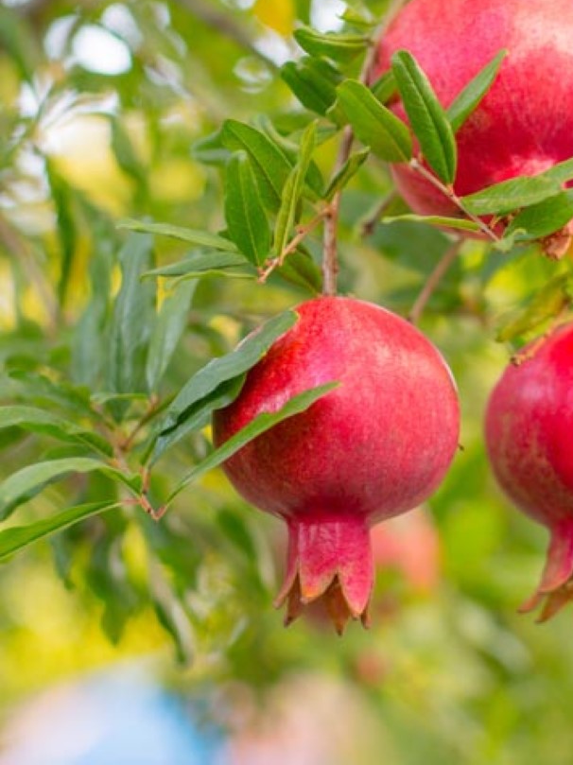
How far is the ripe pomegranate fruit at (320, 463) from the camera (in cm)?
108.2
